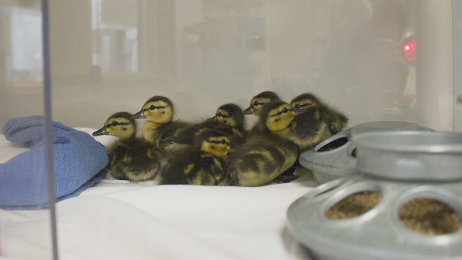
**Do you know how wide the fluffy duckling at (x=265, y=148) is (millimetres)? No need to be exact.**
60 millimetres

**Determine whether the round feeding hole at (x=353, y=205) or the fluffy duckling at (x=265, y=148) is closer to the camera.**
the round feeding hole

